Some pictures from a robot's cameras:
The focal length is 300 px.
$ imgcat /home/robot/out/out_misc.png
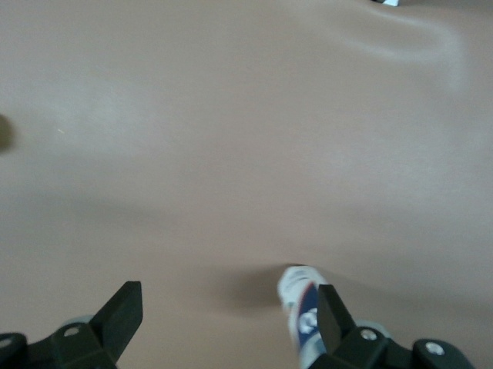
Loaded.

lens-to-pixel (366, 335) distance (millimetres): 103
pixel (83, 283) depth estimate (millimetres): 502
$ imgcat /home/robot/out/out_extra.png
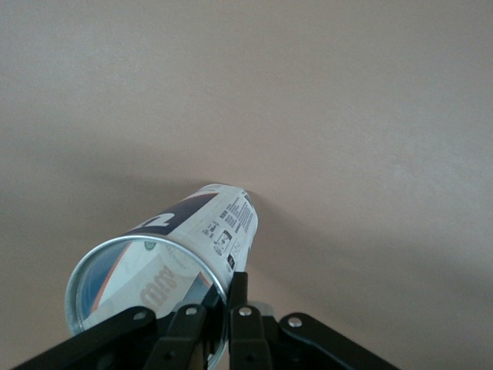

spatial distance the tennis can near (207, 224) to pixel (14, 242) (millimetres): 317
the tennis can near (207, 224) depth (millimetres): 171
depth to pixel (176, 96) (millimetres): 327
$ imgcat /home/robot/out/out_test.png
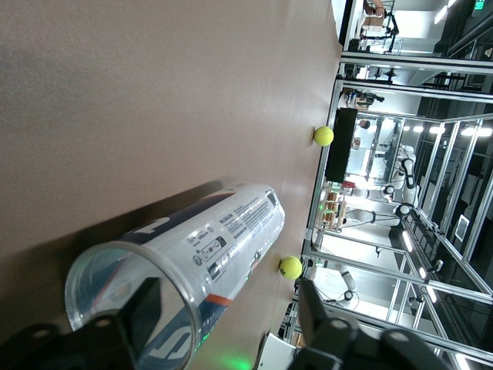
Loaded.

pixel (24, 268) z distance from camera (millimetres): 129
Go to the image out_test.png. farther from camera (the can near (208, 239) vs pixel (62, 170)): can near (208, 239)
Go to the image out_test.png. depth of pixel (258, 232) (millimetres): 226
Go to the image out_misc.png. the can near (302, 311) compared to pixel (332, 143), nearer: can near (302, 311)
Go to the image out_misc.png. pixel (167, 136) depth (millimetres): 486
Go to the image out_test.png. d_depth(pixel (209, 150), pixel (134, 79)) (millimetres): 110
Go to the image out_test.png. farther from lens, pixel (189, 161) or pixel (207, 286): pixel (189, 161)
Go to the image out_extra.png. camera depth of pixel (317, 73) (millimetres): 319
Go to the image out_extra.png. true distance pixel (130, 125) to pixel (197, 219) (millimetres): 210
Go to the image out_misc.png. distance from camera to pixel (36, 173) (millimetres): 484
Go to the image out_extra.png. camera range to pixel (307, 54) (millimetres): 318
